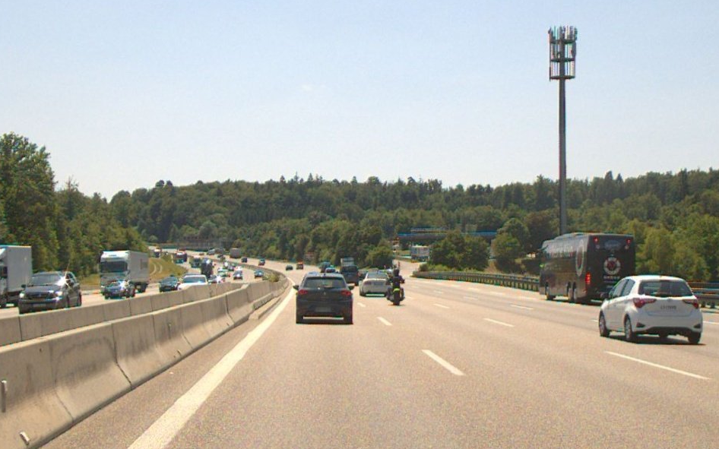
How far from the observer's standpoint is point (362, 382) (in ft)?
55.2

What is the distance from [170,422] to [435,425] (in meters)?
2.62

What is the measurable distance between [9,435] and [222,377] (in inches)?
301

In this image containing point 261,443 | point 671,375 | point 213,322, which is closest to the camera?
point 261,443

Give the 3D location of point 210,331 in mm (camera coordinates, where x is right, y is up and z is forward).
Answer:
(-3161, -2170, 25937)

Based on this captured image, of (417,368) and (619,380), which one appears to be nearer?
(619,380)

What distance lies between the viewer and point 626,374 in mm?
18636

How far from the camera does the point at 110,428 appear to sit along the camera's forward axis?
1159 cm

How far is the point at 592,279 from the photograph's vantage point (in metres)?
61.3

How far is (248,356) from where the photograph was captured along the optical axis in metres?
21.5

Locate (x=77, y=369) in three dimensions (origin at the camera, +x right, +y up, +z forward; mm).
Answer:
(-2927, -1440, 12694)

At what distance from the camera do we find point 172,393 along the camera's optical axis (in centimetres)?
1481

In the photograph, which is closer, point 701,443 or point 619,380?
point 701,443

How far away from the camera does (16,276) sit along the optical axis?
71161mm

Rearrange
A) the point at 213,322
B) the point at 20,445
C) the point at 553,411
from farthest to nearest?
1. the point at 213,322
2. the point at 553,411
3. the point at 20,445

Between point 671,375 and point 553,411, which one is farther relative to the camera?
point 671,375

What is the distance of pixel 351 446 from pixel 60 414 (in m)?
2.71

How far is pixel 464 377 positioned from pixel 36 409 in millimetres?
8333

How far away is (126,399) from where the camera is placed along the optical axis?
46.1 feet

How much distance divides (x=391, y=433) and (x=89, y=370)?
11.8 ft

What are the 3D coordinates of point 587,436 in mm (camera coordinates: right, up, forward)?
(2139, -1898, 11502)

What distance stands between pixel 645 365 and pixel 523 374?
3.02m

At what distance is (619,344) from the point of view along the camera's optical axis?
26676 mm
